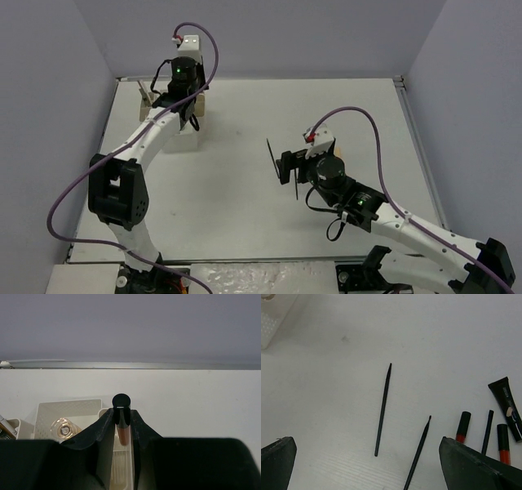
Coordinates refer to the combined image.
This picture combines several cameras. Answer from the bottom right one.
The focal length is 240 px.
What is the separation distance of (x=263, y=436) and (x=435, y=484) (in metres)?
0.27

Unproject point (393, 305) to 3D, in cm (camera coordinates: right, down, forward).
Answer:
(0.2, -16.8, 48.5)

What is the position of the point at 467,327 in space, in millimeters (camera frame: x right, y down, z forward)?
(133, -113, 449)

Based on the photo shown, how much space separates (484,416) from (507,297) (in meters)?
0.25

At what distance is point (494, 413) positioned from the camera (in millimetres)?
367

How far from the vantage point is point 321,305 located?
0.49m

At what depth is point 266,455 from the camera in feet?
0.34

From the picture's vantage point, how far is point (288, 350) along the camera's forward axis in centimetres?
44.0

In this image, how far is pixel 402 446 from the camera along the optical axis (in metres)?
0.35

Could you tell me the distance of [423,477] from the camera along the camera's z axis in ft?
1.06

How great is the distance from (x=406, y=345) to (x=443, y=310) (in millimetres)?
107

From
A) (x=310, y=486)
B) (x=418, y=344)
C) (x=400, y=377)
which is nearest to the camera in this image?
(x=310, y=486)

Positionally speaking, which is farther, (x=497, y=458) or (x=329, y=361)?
(x=329, y=361)

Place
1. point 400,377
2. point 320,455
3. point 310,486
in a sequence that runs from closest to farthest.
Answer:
point 310,486 → point 320,455 → point 400,377

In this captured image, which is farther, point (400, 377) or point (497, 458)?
point (400, 377)

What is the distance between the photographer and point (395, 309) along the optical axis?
0.48 metres

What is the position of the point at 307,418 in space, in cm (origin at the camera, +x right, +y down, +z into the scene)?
(-13.2, 4.3, 37.0)

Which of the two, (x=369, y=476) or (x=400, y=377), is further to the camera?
(x=400, y=377)

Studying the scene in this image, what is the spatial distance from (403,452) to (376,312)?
27.7cm

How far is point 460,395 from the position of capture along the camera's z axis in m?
0.38

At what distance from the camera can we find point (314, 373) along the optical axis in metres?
0.41

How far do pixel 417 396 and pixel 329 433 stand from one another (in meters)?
0.15

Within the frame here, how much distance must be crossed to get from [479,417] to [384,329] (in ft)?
0.74
